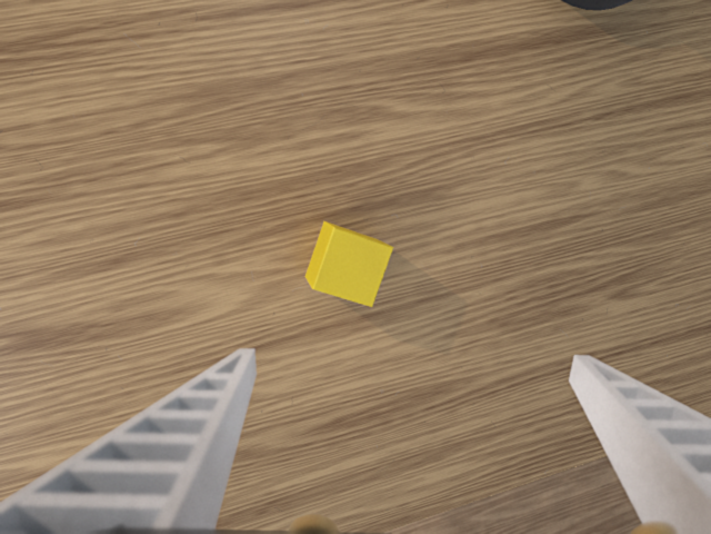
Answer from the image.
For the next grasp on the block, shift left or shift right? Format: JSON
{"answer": "left"}

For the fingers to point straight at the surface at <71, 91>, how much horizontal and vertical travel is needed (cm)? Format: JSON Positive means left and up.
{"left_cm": 13.3, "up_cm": 5.1}

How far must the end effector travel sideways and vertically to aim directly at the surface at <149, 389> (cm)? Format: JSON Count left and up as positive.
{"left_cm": 11.2, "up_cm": -8.2}

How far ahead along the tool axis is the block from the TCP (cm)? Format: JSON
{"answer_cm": 10.6}

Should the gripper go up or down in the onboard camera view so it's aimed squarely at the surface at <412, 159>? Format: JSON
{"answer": "up"}

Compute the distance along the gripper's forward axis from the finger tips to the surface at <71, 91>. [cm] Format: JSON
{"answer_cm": 12.4}

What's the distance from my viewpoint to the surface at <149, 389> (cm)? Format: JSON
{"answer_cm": 23.9}

